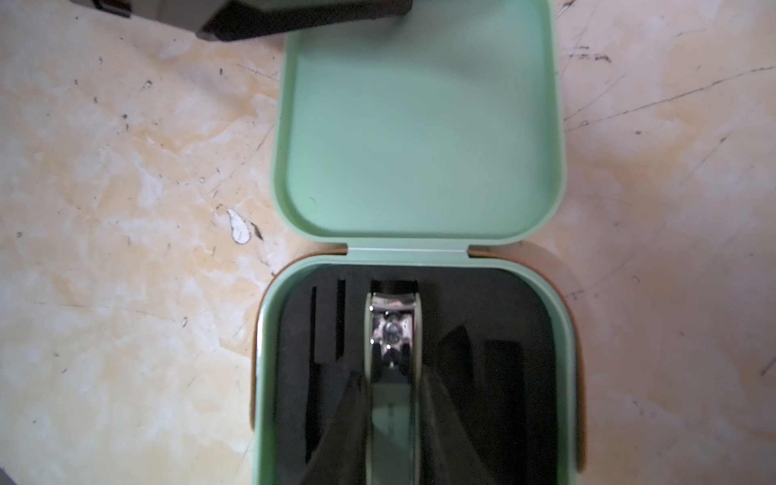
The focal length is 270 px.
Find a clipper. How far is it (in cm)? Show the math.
Position in the image: (393, 332)
Edge pixels: (367, 388), (419, 388)
Size in the image = 419 - 367 = 52 px
Real size ≈ 1.7 cm
Distance from the camera = focal length × real size / size in the image = 270 × 1.7 / 52 = 8.8 cm
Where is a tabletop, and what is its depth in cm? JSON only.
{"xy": [126, 168], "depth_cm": 13.4}
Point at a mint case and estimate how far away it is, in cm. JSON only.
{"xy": [415, 138], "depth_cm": 11.2}
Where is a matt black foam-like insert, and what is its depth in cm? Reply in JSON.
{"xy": [496, 302], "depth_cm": 9.9}
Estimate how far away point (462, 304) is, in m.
0.099
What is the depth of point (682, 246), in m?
0.102
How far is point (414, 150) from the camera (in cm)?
11.1
